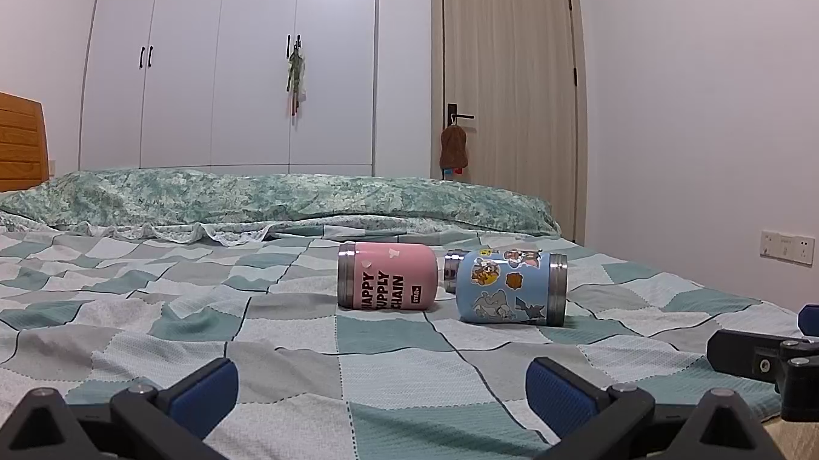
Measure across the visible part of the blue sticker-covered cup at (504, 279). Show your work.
True size ≈ 7.4 cm
Edges: (503, 323), (505, 251)
Size in the image = sqrt((505 - 503)^2 + (323 - 251)^2) = 72 px
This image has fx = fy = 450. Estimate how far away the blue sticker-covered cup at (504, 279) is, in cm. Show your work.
Depth = focal length * true size / size in the image = 450 * 7.4 / 72 = 46.2 cm
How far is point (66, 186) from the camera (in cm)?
117.3
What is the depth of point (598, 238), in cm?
236.0
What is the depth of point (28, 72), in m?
1.555
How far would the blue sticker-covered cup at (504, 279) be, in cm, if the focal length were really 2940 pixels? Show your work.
Depth = focal length * true size / size in the image = 2940 * 7.4 / 72 = 302.2 cm
